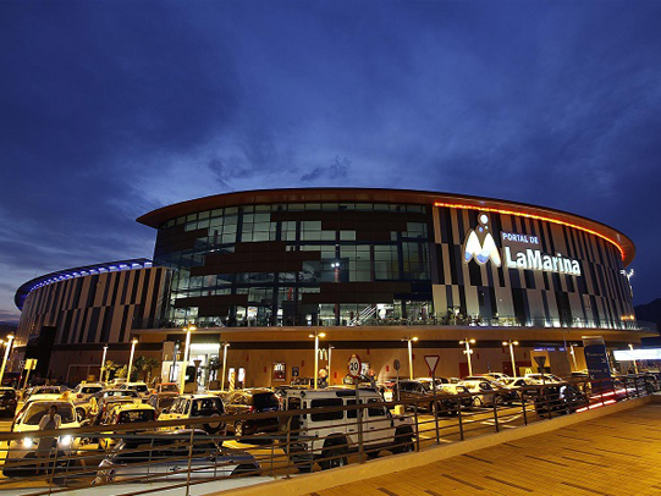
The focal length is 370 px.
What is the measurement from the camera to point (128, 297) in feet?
167

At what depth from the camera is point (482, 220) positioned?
47.3 m

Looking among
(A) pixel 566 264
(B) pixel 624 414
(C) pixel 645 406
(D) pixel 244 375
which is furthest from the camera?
(A) pixel 566 264

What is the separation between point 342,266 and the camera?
42.4m

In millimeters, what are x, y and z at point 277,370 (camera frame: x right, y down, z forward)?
(-5567, 13058, 39493)

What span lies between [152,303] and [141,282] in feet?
12.8

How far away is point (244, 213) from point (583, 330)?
146ft

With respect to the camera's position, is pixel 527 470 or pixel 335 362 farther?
pixel 335 362

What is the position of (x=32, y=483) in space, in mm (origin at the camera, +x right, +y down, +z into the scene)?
(-7969, 6293, 9977)

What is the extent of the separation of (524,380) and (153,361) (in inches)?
1522

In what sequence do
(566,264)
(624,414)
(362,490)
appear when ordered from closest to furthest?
1. (362,490)
2. (624,414)
3. (566,264)

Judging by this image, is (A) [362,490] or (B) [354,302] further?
(B) [354,302]

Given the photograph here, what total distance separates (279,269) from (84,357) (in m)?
32.5

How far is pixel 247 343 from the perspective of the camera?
134ft

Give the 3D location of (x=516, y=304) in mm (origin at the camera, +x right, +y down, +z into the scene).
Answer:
(22533, 6908, 44942)

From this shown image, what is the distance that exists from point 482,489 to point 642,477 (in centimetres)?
322

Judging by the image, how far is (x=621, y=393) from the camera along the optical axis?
2113 cm

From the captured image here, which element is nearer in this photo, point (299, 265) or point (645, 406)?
point (645, 406)

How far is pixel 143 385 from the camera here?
84.6 feet

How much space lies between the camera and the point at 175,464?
284 inches

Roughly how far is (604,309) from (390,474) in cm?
5857

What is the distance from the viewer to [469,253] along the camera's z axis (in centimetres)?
4497

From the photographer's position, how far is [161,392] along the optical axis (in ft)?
75.1
